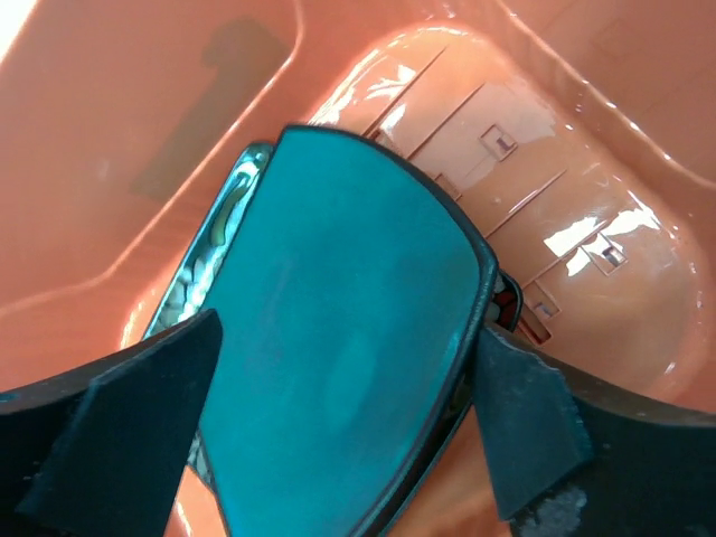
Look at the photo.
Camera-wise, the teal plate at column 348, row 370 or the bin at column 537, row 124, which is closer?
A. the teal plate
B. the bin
A.

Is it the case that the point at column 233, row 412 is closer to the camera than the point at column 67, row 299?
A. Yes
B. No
A.

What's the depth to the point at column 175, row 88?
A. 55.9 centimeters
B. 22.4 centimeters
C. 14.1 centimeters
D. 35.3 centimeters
B.

